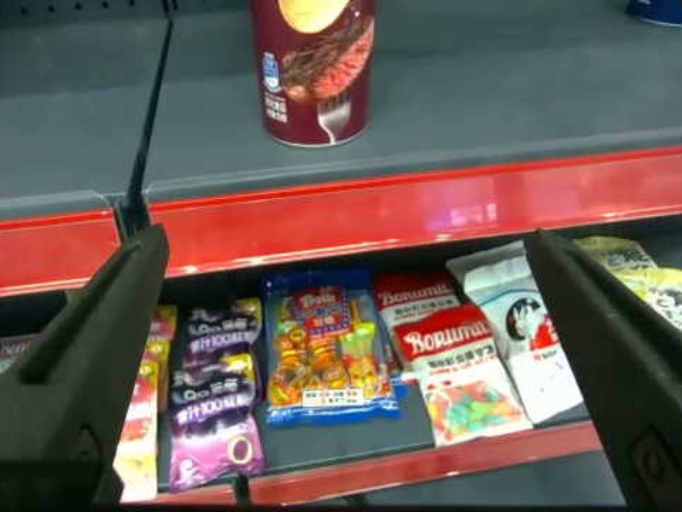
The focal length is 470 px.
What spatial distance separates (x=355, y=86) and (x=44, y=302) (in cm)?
62.5

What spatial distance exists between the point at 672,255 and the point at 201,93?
0.805 meters

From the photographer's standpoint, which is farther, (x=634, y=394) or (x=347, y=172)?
(x=347, y=172)

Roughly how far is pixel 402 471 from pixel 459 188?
1.404 feet

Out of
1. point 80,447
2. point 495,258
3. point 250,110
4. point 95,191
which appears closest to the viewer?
point 80,447

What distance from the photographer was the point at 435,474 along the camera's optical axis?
57.3 centimetres

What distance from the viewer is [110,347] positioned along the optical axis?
85mm

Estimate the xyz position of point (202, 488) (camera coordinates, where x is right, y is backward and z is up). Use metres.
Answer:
(-0.158, -0.515, -0.265)

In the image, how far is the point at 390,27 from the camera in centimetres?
41.2

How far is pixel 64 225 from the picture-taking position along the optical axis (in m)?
0.236

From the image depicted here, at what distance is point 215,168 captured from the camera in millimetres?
254

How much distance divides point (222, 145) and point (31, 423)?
0.227m

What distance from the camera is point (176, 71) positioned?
0.351 m

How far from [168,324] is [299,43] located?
51.7 centimetres

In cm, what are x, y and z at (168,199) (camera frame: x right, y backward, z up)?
(-9.1, -23.9, 2.9)

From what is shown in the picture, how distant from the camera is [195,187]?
0.239 meters

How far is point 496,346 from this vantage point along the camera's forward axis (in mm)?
637

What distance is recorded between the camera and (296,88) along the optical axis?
252mm

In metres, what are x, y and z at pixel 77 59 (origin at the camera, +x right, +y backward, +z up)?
(-0.218, -0.373, 0.163)

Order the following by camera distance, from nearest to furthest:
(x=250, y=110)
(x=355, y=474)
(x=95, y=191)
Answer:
(x=95, y=191) → (x=250, y=110) → (x=355, y=474)

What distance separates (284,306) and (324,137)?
1.370 ft

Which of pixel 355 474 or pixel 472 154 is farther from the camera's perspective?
pixel 355 474

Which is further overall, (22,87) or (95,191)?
(22,87)
